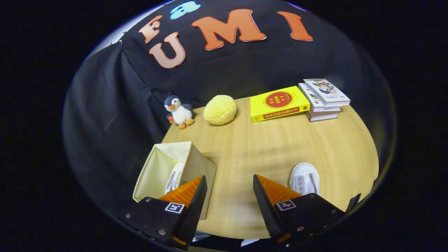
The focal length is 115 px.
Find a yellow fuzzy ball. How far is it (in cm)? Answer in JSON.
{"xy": [219, 110], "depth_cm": 49.0}
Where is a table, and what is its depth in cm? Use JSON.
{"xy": [266, 147], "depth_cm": 38.8}
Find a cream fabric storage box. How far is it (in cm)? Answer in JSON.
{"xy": [159, 164], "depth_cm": 35.8}
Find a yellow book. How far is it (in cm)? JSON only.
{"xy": [278, 104], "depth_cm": 45.1}
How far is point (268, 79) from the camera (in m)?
0.59
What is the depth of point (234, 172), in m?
0.36
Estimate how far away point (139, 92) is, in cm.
75.4
